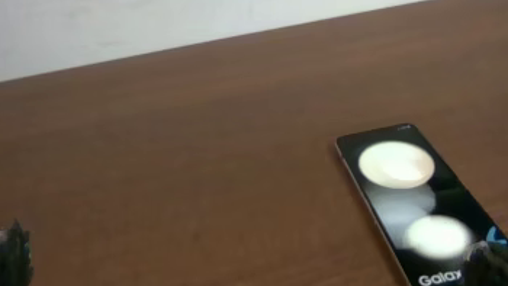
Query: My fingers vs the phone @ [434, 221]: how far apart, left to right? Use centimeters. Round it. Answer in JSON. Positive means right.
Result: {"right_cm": 12}
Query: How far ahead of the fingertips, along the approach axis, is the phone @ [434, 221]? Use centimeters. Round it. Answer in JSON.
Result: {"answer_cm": 17}
